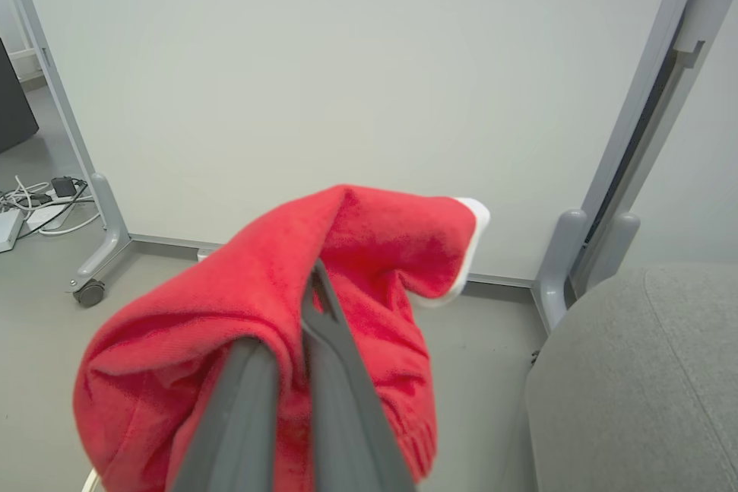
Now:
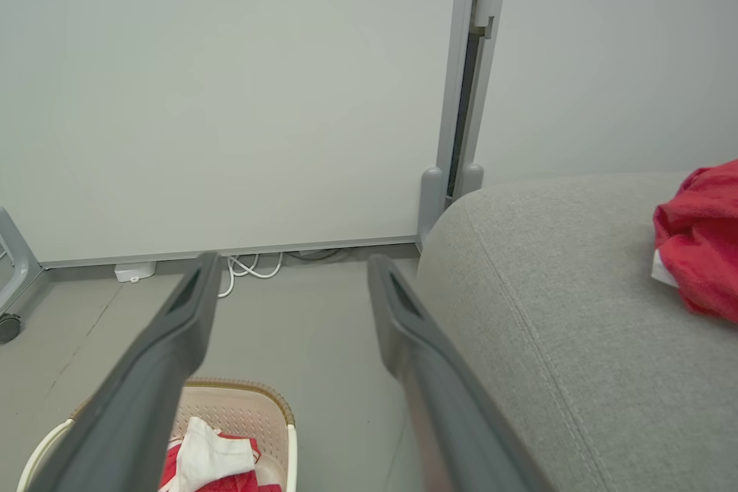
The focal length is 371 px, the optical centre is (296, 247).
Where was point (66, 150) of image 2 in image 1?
[172, 130]
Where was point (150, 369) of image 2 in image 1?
on the gripper
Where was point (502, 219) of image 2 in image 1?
[706, 323]
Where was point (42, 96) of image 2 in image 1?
[159, 73]
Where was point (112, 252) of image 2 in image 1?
[197, 235]
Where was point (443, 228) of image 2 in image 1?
[608, 307]
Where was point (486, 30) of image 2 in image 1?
[689, 57]
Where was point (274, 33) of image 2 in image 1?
[421, 30]
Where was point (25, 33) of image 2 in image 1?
[152, 5]
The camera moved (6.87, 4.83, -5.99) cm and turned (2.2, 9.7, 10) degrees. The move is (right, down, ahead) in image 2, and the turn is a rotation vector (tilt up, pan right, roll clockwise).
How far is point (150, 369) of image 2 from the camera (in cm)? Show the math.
Same point in image 1: it moves with the camera, so can't triangulate
Depth ≈ 7.2 cm
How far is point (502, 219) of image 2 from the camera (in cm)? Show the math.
Same point in image 1: (706, 323)
Lens distortion: too large to triangulate
Depth ≈ 39.0 cm
